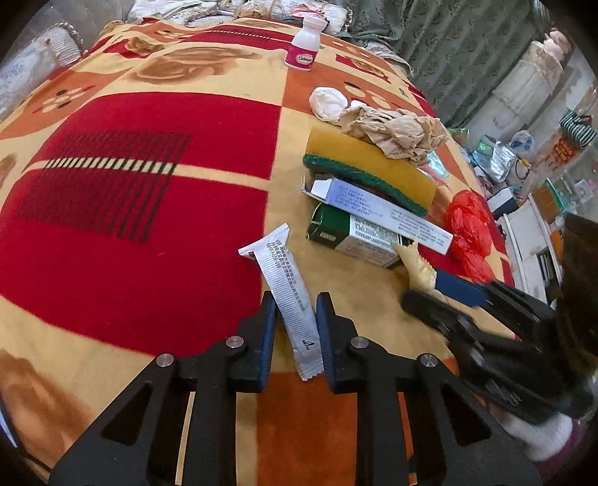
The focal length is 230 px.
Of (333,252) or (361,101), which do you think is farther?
(361,101)

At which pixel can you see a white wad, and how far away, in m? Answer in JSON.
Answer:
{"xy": [327, 103], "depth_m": 0.222}

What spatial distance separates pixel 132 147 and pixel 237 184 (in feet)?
0.355

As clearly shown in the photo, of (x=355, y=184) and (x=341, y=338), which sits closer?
(x=341, y=338)

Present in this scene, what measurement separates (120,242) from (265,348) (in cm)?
11.5

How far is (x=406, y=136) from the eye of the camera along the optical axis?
0.120 m

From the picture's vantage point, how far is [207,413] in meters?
0.047

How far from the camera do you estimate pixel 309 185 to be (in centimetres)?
15.6

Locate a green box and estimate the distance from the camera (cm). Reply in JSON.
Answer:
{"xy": [347, 232], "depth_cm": 14.7}

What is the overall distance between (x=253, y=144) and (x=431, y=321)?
199mm

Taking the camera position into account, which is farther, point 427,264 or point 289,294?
point 427,264

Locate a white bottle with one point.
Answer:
(304, 45)

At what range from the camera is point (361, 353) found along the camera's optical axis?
7.4 centimetres

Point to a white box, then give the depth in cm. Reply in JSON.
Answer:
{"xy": [381, 213], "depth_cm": 15.0}

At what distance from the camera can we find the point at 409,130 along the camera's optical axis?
0.118 meters

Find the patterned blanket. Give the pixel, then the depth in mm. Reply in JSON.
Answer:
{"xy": [149, 180], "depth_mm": 143}

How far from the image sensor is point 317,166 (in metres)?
0.145

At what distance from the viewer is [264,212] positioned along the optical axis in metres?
0.161

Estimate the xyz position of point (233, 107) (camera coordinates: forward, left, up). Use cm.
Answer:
(21.0, 6.7, 14.7)

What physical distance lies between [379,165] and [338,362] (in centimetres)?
12.1

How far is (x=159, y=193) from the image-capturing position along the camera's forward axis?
5.56 inches

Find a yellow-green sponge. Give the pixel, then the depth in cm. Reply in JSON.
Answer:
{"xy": [373, 165], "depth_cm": 13.8}

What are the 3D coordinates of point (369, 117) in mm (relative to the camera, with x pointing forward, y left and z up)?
(130, -48, 83)
